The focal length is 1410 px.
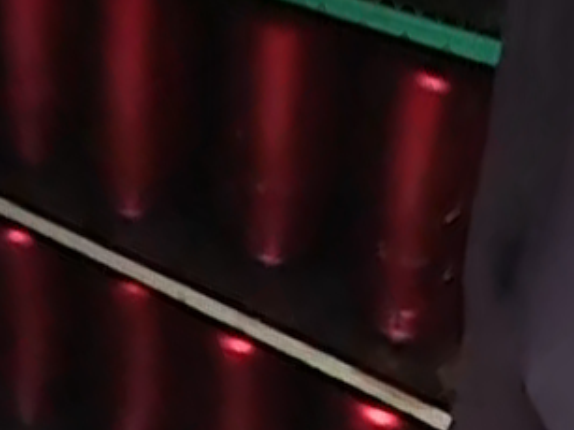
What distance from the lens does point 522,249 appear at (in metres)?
0.289

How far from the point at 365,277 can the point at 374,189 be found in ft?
0.173

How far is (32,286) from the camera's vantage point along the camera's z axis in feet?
3.350

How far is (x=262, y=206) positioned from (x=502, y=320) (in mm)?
518

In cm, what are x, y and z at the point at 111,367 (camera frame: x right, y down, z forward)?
(-14.2, 12.3, 113.1)

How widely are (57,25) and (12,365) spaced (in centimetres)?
28.6

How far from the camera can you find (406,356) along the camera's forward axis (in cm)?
75.5

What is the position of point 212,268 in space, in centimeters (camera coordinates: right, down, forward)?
(-4.3, 3.1, 81.3)

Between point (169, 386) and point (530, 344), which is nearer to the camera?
point (530, 344)

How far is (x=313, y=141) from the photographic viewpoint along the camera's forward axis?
31.90 inches

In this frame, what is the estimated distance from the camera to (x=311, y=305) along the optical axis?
80.2 centimetres

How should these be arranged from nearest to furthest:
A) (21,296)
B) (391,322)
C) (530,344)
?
(530,344), (391,322), (21,296)

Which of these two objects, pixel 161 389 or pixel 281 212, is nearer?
pixel 281 212

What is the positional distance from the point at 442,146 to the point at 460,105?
23mm

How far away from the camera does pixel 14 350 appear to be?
1046 mm

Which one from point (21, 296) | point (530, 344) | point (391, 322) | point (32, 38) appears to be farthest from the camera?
point (21, 296)

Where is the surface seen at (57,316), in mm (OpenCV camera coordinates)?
(-174, 77, 1058)

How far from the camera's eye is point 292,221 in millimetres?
814

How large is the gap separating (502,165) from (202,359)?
68.2 centimetres

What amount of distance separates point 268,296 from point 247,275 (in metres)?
0.018

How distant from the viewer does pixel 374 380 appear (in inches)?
29.07

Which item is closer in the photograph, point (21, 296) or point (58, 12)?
point (58, 12)

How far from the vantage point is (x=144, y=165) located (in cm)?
83.3
